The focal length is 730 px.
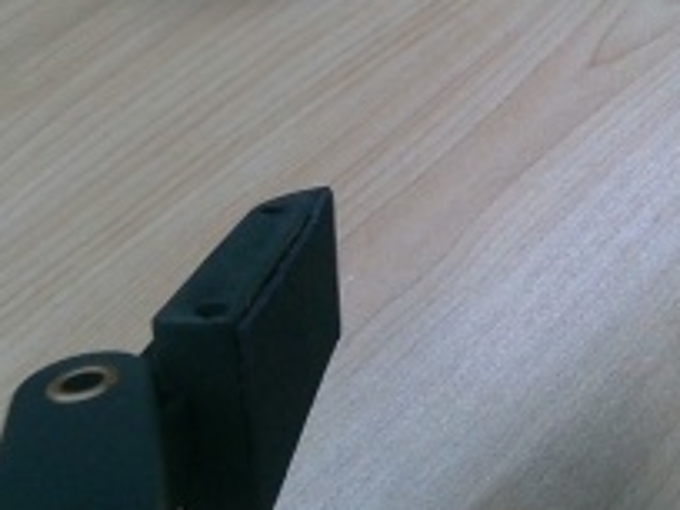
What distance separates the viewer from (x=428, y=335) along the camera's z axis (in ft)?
0.494

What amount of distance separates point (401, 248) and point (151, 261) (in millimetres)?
61

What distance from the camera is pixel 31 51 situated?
25.6 centimetres

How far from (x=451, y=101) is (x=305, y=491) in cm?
10.2

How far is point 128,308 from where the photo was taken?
17.9cm

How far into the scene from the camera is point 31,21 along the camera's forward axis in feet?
0.878

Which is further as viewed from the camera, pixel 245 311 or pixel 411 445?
pixel 411 445

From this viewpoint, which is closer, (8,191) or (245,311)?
(245,311)

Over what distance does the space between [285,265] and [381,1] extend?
15.8 cm

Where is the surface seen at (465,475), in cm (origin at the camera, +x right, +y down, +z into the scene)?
(2.3, 4.0, 13.2)

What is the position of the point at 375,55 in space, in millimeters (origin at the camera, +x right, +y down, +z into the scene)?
(10, -57, 207)

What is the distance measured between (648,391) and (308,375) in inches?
2.81

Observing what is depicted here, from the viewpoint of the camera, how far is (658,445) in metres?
0.123

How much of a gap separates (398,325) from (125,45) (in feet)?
0.476

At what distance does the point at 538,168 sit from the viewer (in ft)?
0.543

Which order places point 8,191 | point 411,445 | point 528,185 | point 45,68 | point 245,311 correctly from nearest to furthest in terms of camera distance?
point 245,311, point 411,445, point 528,185, point 8,191, point 45,68

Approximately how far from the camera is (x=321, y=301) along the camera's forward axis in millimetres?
99

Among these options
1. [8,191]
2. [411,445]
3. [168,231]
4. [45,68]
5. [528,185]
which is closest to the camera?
[411,445]

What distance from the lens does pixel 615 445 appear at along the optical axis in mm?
126

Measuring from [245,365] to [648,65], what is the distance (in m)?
0.146

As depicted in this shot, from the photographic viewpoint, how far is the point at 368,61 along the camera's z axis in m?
0.205

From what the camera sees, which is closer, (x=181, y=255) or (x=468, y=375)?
(x=468, y=375)

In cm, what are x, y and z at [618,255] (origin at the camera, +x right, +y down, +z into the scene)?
(5.9, 0.0, 14.6)
